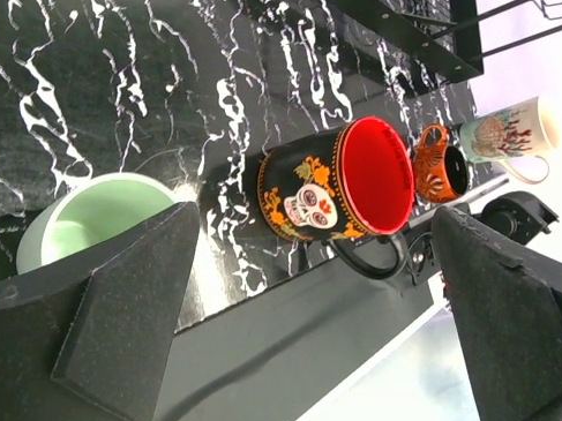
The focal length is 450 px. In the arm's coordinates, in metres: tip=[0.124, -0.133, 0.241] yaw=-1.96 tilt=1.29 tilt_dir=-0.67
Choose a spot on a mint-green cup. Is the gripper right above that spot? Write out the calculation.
Mint-green cup: at (110, 204)
Going straight down, the gripper lands at: (72, 250)
Offset right in the picture ≈ 0.000 m
Offset up in the picture ≈ 0.025 m
Picture right, in the arm's axes = (cos(yaw), sin(yaw)) = (cos(-1.96), sin(-1.96)) = (-0.379, -0.925)
Picture up, in the arm's axes = (-sin(yaw), cos(yaw)) = (0.925, -0.379)
Move = offset right × picture right + offset up × picture up = 0.000 × (-0.379, -0.925) + 0.025 × (0.925, -0.379) = (0.023, -0.009) m
New position = tip + move = (0.124, -0.133) + (0.023, -0.009) = (0.147, -0.142) m
Distance to move = √(0.023² + (-0.009)²) = 0.025 m
Lined up (within 0.02 m)? 0.025 ≥ 0.02, so no
